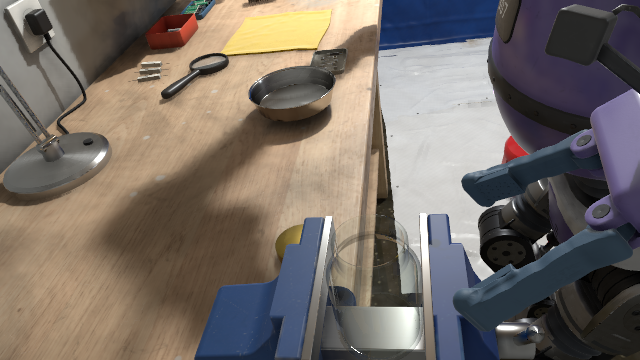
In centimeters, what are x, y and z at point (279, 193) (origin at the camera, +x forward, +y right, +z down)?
(68.0, -5.6, 1.9)

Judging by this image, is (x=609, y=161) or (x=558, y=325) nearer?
(x=609, y=161)

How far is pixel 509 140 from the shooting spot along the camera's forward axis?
1.80m

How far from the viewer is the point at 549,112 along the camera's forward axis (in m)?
0.67

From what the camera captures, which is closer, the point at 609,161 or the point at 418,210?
the point at 609,161

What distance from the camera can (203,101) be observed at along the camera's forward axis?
0.94 metres

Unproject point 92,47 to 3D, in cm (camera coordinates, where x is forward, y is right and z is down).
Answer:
(109.6, -50.3, -29.3)

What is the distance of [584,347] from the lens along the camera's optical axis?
892mm

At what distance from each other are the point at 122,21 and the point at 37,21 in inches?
13.30

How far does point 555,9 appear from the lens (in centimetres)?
62.8

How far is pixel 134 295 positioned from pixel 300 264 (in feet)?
0.89

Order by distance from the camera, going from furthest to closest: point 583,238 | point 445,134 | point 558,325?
point 445,134 → point 558,325 → point 583,238

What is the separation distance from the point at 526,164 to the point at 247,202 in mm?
417

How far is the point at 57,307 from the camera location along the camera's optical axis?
57.5cm

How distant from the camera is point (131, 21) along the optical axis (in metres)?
1.25

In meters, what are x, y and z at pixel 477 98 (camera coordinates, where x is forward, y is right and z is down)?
(2.446, 0.777, -0.402)

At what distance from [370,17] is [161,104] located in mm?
517

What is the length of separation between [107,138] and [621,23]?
0.80 meters

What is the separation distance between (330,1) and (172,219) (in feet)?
2.69

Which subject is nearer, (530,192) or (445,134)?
(530,192)

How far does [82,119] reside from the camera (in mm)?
953

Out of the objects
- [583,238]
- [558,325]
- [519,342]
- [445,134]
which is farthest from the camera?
[445,134]

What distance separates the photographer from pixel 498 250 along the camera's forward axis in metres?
1.22
